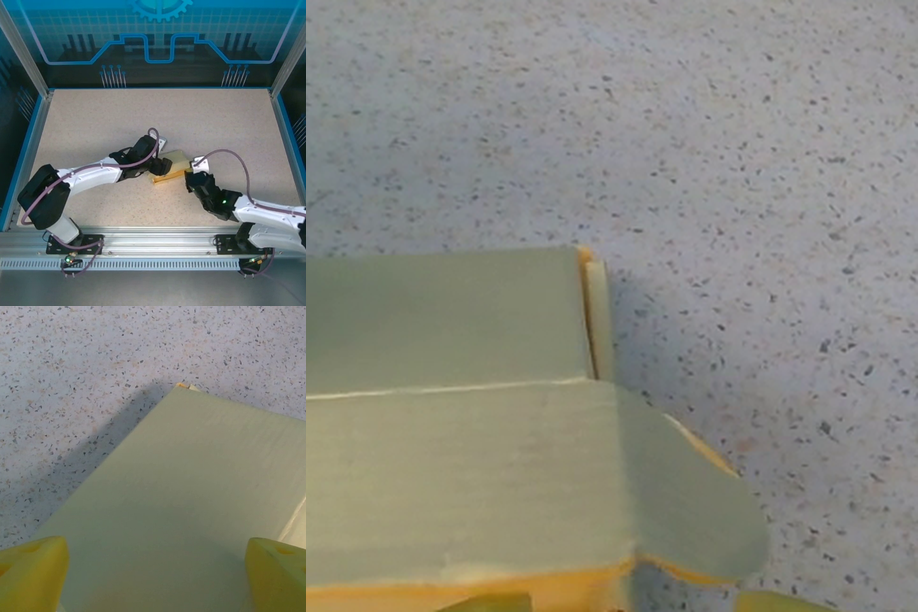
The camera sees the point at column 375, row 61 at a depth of 347 millimeters.
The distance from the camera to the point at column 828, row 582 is 196 millimeters.
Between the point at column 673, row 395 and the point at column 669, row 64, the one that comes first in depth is the point at column 673, row 395.
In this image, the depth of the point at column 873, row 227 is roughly 282 millimeters.
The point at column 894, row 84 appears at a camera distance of 340 millimeters.
